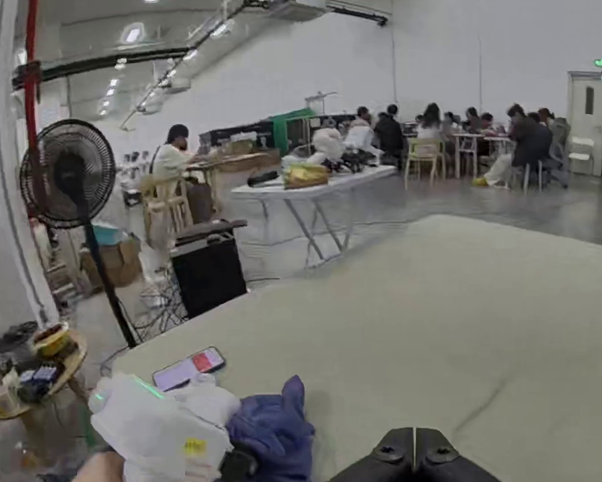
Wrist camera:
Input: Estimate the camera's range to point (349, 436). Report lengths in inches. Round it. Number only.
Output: 19
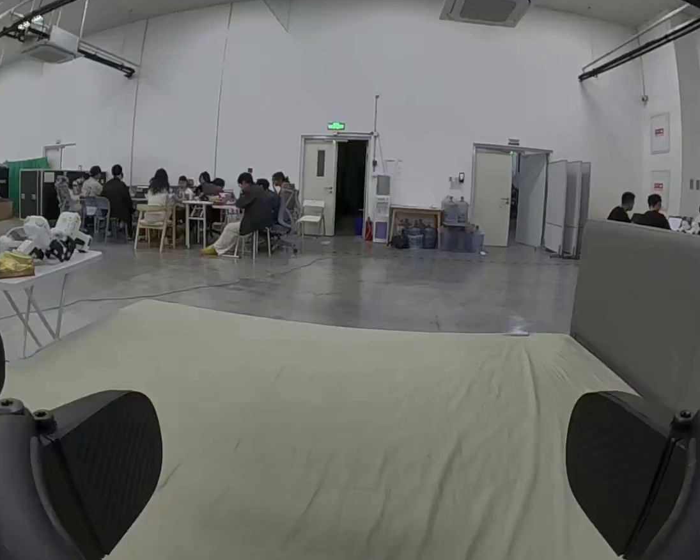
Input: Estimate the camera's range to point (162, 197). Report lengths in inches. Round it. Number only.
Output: 189
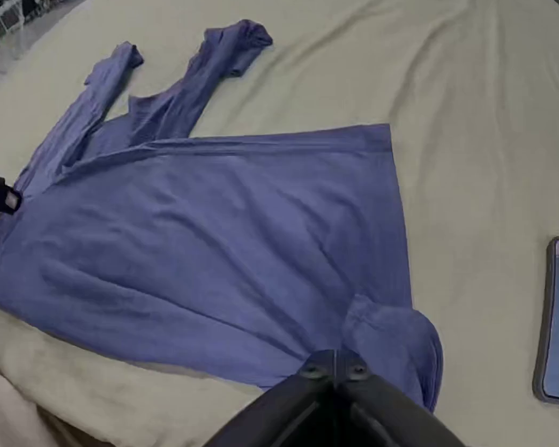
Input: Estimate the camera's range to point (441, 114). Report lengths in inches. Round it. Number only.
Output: 12
